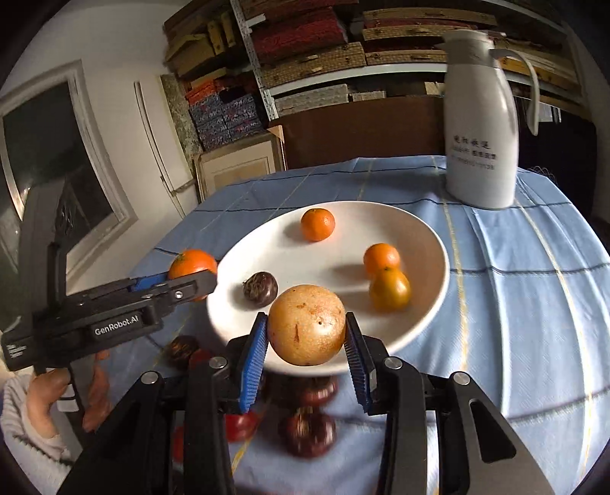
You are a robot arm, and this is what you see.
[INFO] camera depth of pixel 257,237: 32 centimeters
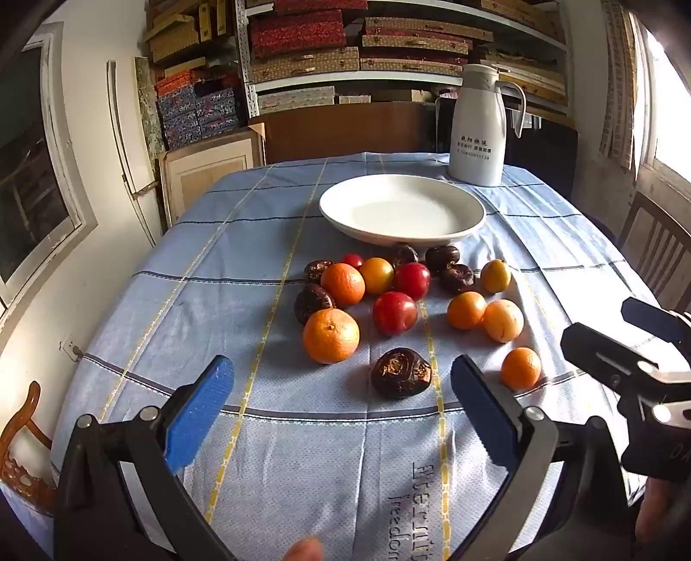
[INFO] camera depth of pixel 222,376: 10 centimeters
